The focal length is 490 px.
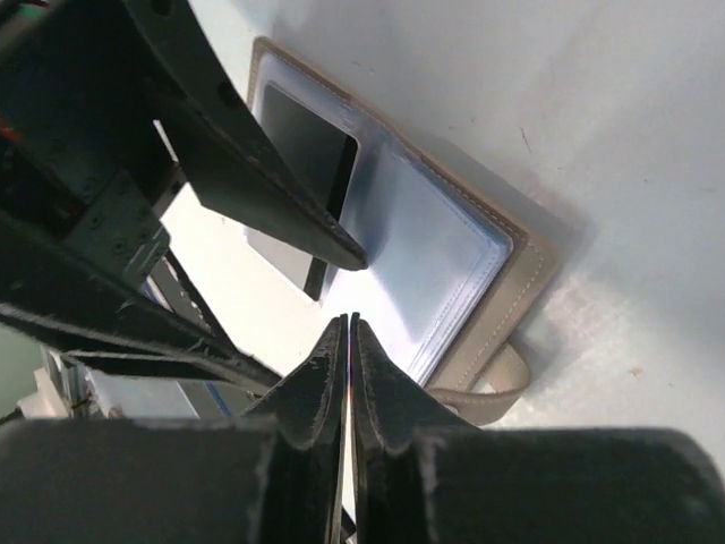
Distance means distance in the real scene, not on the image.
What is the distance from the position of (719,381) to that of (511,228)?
6.9 cm

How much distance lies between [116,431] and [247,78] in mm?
232

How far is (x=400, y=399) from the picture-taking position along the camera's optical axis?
85mm

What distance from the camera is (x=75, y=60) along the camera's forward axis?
0.424 ft

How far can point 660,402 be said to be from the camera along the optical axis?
144mm

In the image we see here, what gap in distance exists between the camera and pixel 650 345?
0.463ft

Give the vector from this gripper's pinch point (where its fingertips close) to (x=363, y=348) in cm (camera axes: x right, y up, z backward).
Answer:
(0.5, -0.1, 3.6)

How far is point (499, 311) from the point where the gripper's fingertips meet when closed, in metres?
0.051

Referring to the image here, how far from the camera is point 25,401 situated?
38.92 inches

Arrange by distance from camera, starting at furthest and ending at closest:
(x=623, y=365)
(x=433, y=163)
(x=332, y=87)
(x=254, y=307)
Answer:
(x=254, y=307) → (x=332, y=87) → (x=433, y=163) → (x=623, y=365)

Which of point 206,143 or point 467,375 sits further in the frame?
point 467,375

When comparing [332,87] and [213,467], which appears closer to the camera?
[213,467]

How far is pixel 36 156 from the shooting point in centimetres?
13.0

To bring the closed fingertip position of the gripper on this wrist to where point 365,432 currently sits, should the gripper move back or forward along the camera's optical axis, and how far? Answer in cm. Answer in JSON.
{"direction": "back", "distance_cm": 8.0}

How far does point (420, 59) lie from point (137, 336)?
12.6 cm

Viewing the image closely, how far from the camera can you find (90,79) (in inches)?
5.32

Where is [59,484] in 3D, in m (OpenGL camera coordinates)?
(-0.019, -0.013, -0.030)

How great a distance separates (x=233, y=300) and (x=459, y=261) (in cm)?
20.3

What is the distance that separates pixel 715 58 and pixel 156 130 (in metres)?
0.162

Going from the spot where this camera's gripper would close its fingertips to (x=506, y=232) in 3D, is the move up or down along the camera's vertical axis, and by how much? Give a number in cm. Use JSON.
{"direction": "up", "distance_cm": 2.9}

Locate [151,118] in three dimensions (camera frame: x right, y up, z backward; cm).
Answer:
(-7.1, 5.1, -16.2)

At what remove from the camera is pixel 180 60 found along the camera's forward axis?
14.0cm

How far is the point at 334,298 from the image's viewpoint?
22.1 centimetres

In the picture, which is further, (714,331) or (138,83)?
(138,83)

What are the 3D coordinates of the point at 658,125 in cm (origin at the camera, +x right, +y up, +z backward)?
(7.4, 3.7, -12.2)

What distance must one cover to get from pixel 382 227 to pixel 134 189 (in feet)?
0.292

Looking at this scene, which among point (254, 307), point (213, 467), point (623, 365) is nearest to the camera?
point (213, 467)
